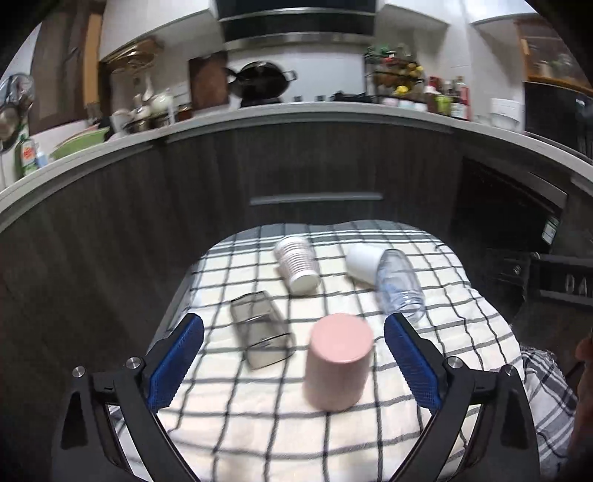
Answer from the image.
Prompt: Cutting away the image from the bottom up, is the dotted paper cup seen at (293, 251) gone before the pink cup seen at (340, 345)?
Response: no

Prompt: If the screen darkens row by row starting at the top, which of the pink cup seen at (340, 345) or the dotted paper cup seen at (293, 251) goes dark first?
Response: the dotted paper cup

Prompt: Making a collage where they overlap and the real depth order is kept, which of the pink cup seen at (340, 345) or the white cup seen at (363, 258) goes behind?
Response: the white cup

